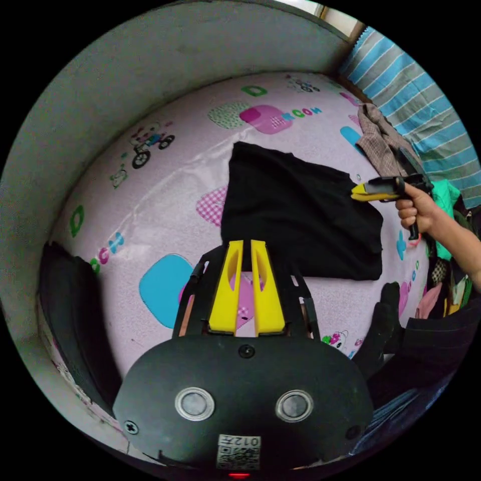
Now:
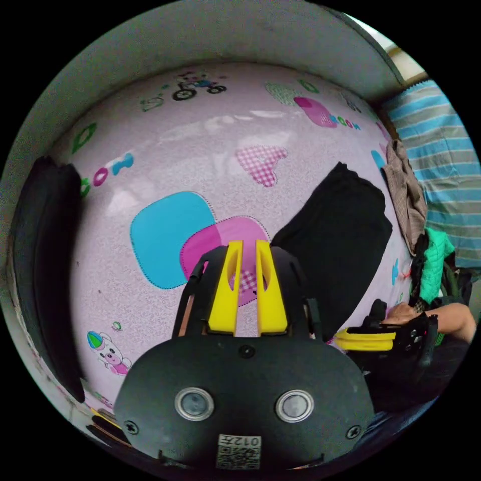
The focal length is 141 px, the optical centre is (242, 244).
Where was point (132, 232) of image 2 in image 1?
[141, 294]
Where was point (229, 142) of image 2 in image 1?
[187, 197]
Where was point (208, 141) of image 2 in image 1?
[171, 203]
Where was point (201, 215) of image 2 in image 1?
[184, 270]
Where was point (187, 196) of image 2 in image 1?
[170, 258]
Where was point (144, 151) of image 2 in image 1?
[127, 228]
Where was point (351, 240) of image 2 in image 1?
[333, 245]
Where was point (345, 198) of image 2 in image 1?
[316, 203]
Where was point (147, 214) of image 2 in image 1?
[147, 278]
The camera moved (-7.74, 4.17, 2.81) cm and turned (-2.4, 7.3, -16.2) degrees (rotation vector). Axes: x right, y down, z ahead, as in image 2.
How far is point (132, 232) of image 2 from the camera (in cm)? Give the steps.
Same point in image 1: (141, 294)
Lens distortion: too large to triangulate
Depth by eye ≈ 16.4 cm
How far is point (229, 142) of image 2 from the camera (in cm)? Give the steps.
Same point in image 1: (187, 197)
Lens distortion: too large to triangulate
Depth by eye ≈ 19.2 cm
